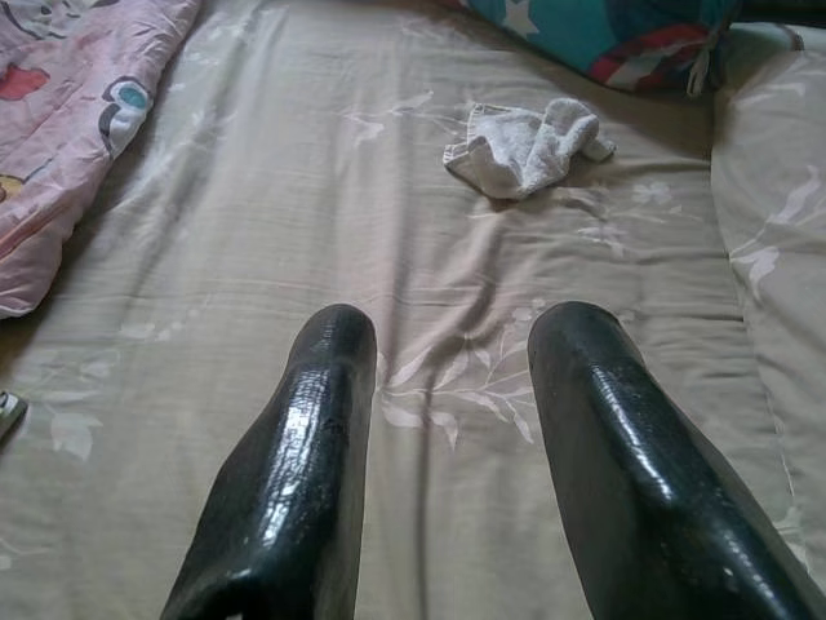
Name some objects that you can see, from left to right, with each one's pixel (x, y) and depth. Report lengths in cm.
1. pink blanket: [79, 79]; 62.6 cm
2. white cloth: [506, 153]; 57.9 cm
3. teal pillow: [621, 44]; 61.9 cm
4. beige pillow: [768, 168]; 49.4 cm

